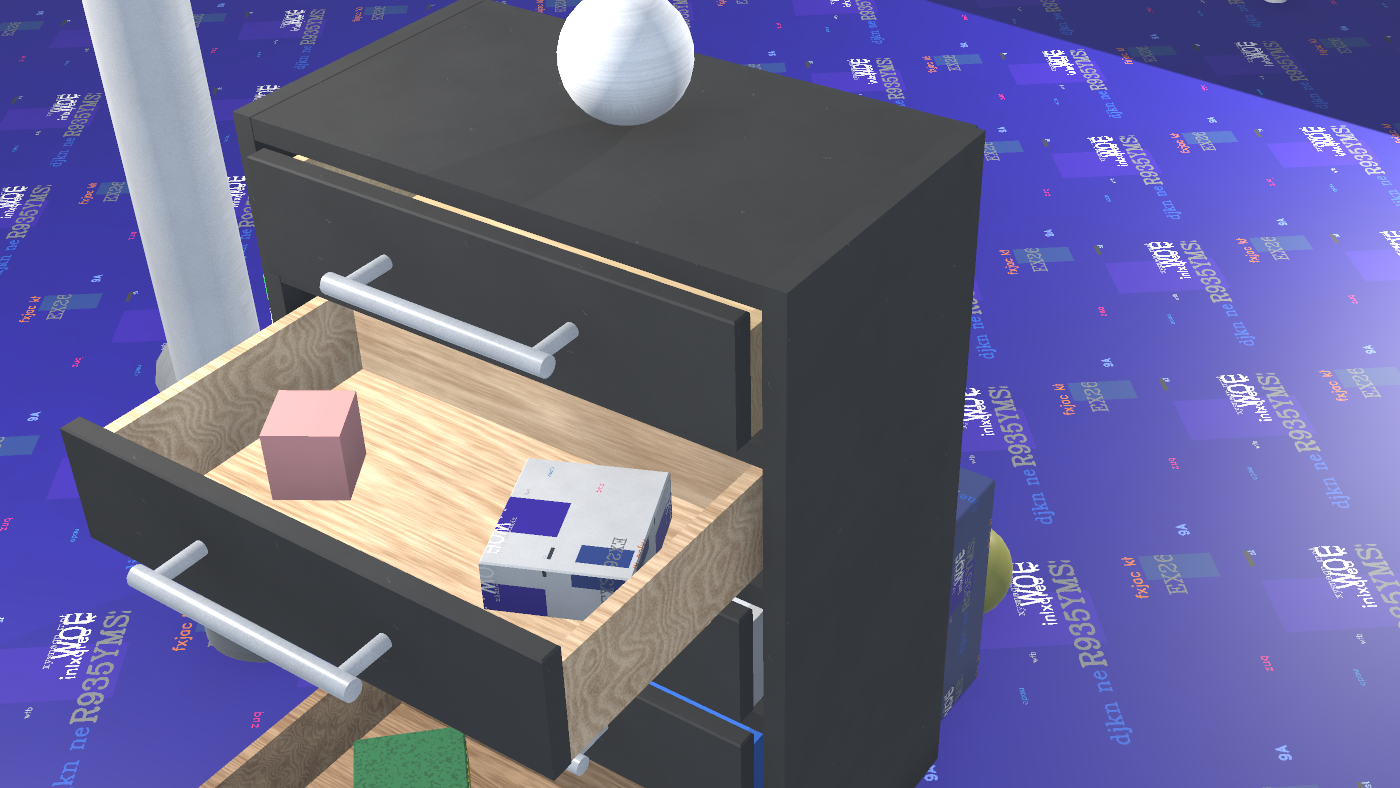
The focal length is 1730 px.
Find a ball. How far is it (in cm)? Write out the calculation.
Location: (625, 59)
Edges: (557, 63), (693, 63)
Size in the image = 693 - 557 = 136 px
Physical size ≈ 6.5 cm
Depth = focal length · physical size / size in the image = 1730 · 6.5 / 136 = 82.7 cm
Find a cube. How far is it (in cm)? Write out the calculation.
Location: (313, 445)
Edges: (312, 390), (312, 499)
Size in the image = 499 - 390 = 109 px
Physical size ≈ 5.6 cm
Depth = focal length · physical size / size in the image = 1730 · 5.6 / 109 = 88.9 cm
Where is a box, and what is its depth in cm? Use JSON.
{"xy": [573, 537], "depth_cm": 80.6}
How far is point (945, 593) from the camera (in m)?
1.00
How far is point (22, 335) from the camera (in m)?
1.52
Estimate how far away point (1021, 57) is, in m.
1.96
